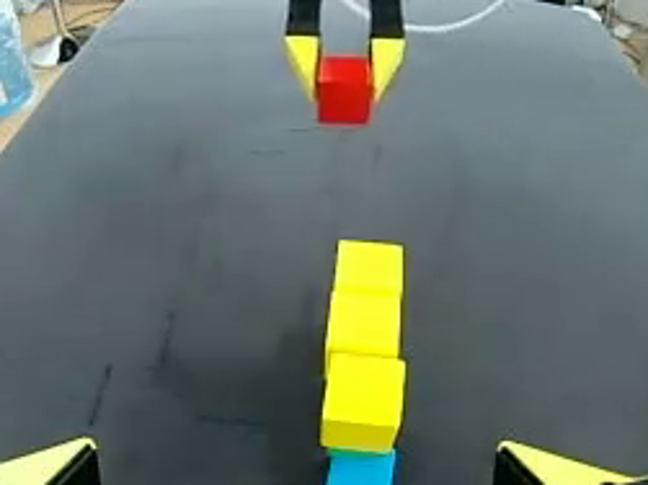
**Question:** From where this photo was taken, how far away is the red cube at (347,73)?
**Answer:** In camera coordinates, the red cube at (347,73) has a depth of 306 mm.

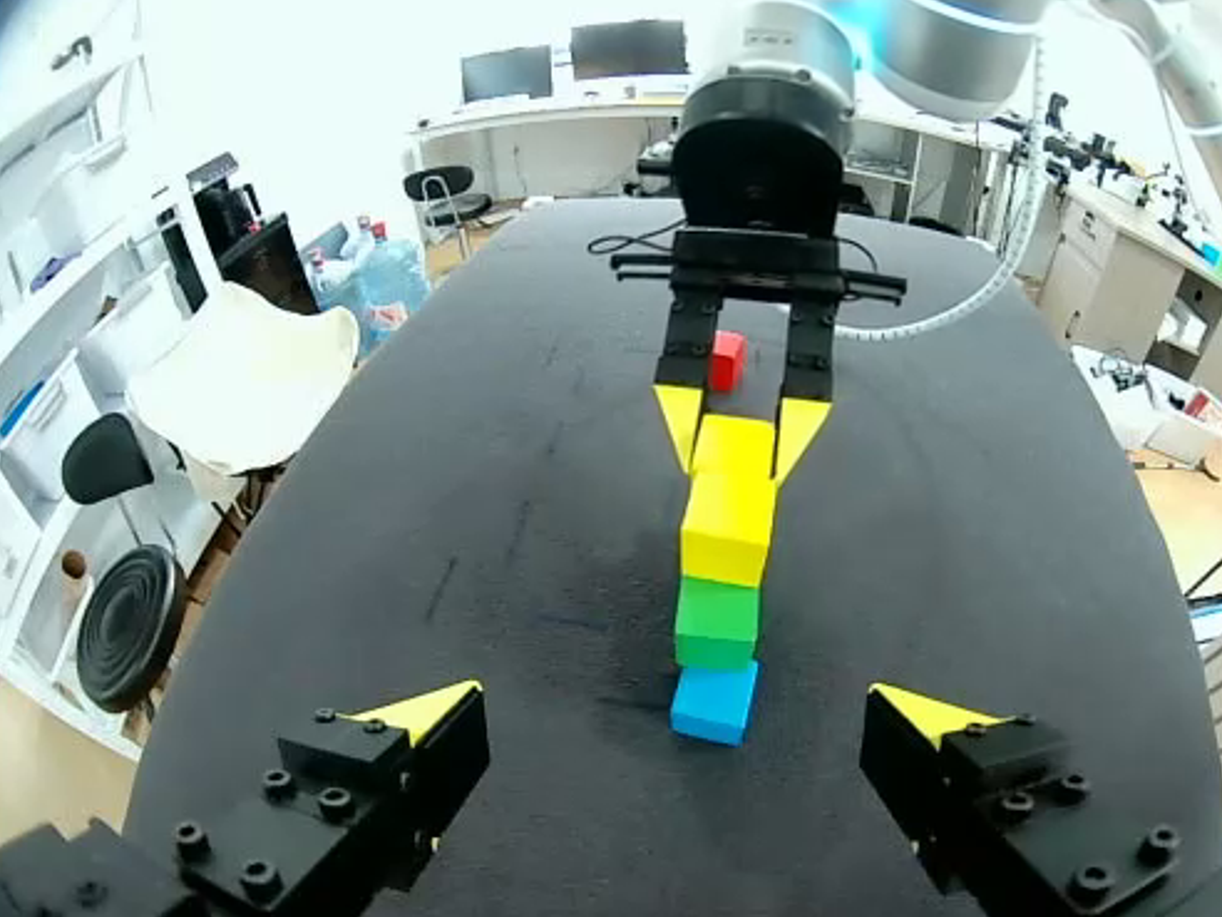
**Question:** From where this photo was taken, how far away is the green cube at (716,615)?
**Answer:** In camera coordinates, the green cube at (716,615) has a depth of 190 mm.

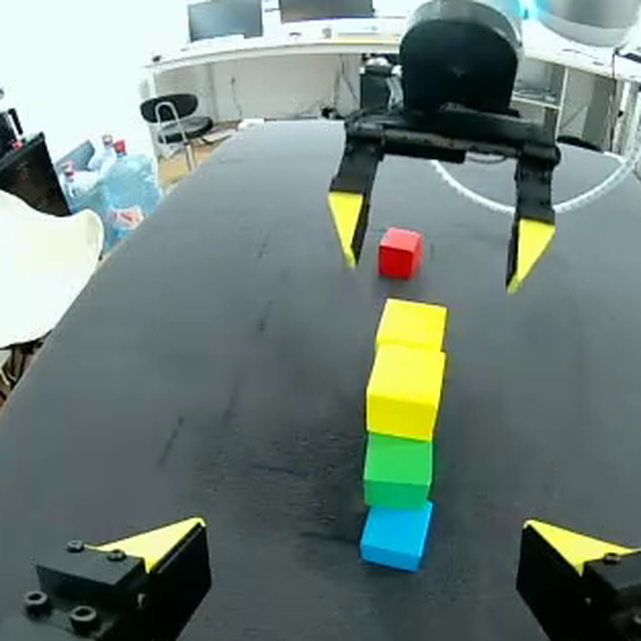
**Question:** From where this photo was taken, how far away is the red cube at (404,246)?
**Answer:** In camera coordinates, the red cube at (404,246) has a depth of 350 mm.

